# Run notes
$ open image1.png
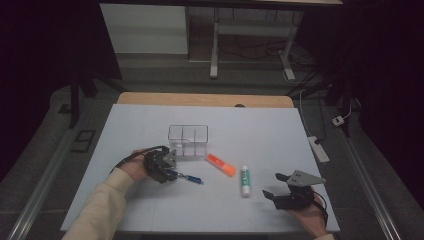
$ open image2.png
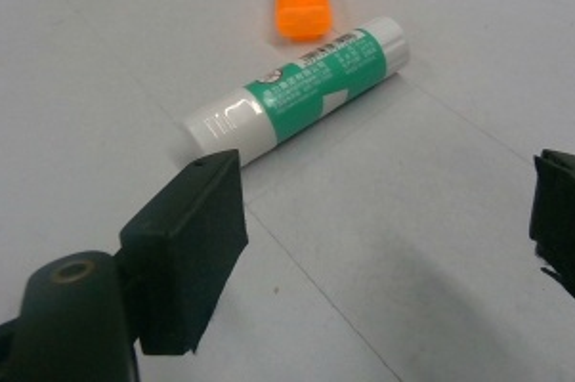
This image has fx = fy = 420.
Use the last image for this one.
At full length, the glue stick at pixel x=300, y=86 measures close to 0.095 m.
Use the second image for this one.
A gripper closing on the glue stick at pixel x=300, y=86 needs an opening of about 0.024 m.
